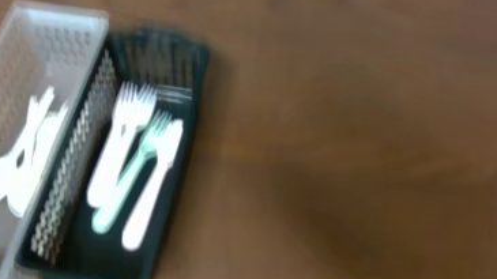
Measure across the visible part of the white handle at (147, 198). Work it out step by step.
Physical span ≈ 10.5 cm
Endpoints: (127, 249), (160, 166)
Span in the image = √((160 - 127)² + (249 - 166)²) = 89 px
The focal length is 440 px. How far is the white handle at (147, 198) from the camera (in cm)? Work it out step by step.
Depth = focal length × physical span / span in the image = 440 × 10.5 / 89 = 51.9 cm
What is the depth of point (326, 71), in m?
0.571
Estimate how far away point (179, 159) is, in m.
0.465
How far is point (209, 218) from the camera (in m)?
0.502
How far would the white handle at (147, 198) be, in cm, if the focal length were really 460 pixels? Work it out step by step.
Depth = focal length × physical span / span in the image = 460 × 10.5 / 89 = 54.3 cm
